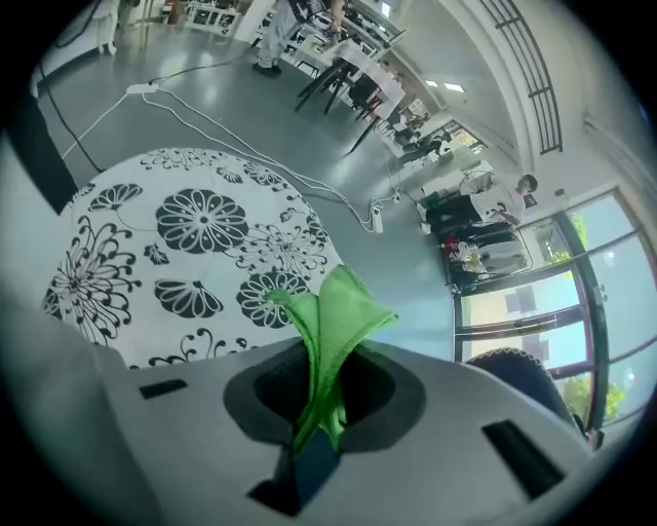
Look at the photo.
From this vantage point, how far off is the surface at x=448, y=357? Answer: About 68.8 inches.
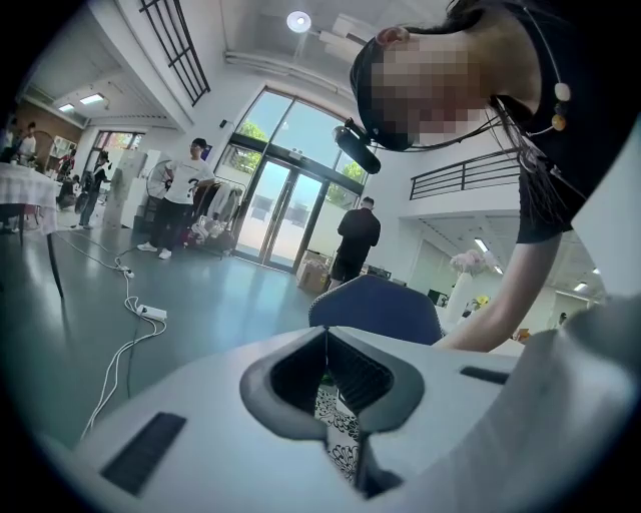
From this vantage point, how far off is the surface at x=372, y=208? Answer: About 75.2 inches.
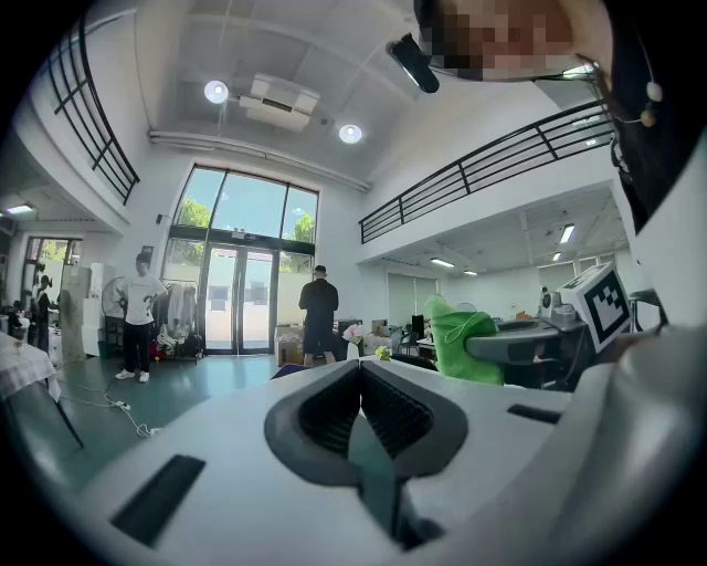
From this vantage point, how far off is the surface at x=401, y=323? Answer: About 209.4 inches.
